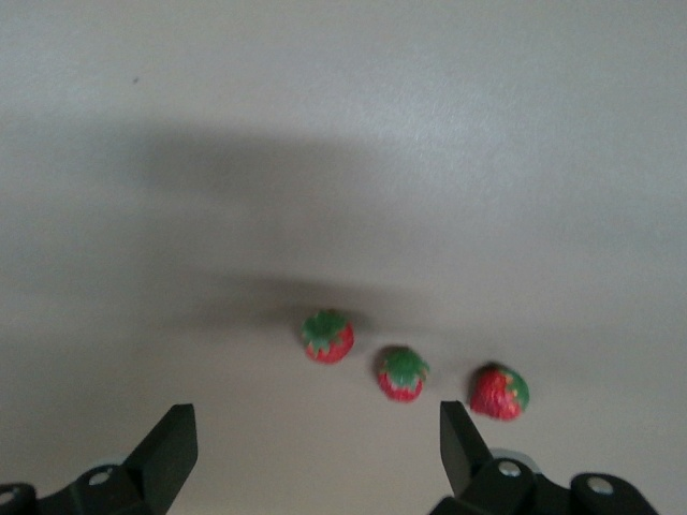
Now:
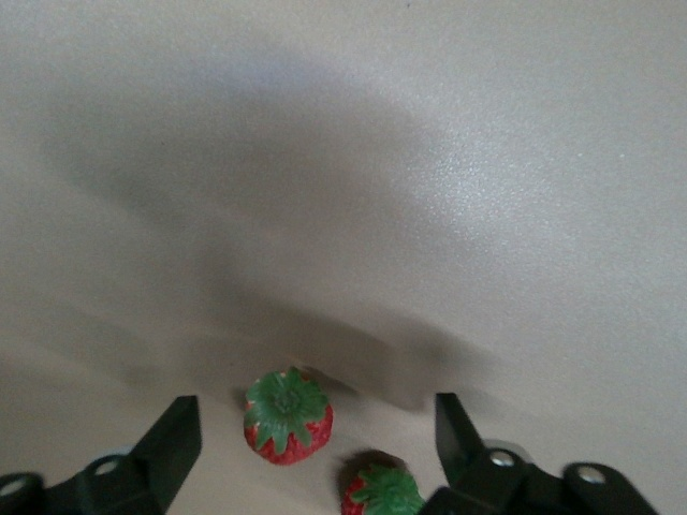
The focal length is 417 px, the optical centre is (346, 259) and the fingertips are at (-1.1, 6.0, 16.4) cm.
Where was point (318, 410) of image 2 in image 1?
[341, 325]
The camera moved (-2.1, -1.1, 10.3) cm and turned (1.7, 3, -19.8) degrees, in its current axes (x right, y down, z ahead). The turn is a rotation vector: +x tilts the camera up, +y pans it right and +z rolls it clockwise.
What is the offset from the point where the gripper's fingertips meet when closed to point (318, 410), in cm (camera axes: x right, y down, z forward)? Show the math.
Match in image 1: (341, 325)
Lens distortion: small
Corrected for the turn = (341, 325) rotated by (-1.7, -3, 19.8) degrees = (295, 328)
Parallax in y = 328 - 410 = -82 px
Pixels from centre = 328 - 259 = 69 px
Depth = (focal length · move down - pixels from centre · move ahead) / parallax = (417 · (-1.1) - 69 · 10.3) / (-82) = (-458.7 - 710.7) / (-82) = -1169.4 / (-82) = 14.3 cm
Right of the camera = (x - centre x) · depth / focal length = (318 - 346) · 14.3 / 417 = -1.0 cm
Down from the camera = (y - centre y) · depth / focal length = (410 - 259) · 14.3 / 417 = 5.2 cm
From the fingertips = (right, down, depth) - fingertips = (-1.0, 5.2, 14.3) - (-1.1, 6.0, 16.4) = (0.1, -0.8, -2.1) cm
Between the fingers? yes
